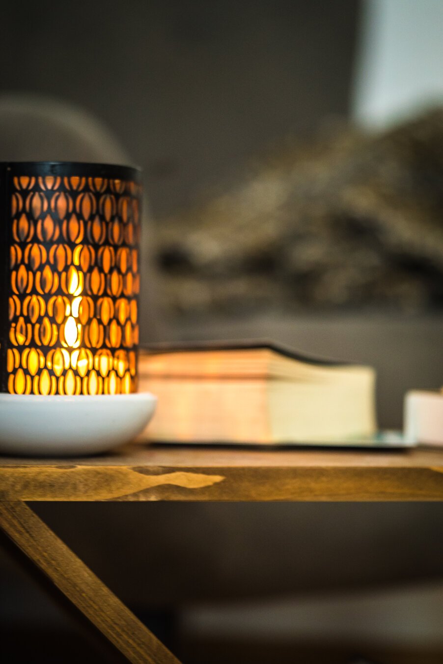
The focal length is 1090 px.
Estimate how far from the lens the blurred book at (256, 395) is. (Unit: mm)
about 679 mm
